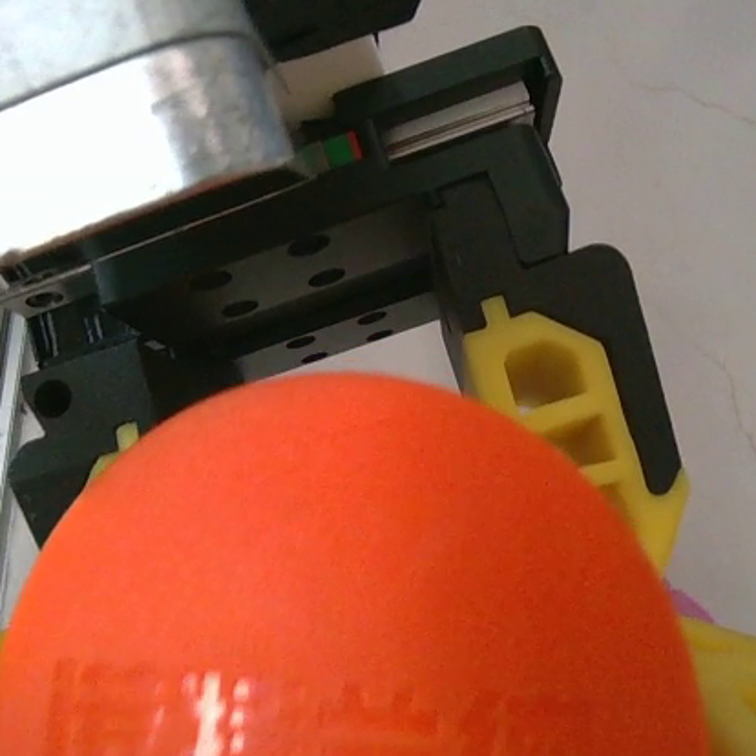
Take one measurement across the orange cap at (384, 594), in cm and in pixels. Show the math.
Physical size ≈ 4.9 cm
Edges: (24, 594), (667, 594)
Size in pixels = 667 − 24 = 643 px
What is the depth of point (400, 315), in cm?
14.7
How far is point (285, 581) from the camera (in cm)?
4.9
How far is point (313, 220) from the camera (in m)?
0.108
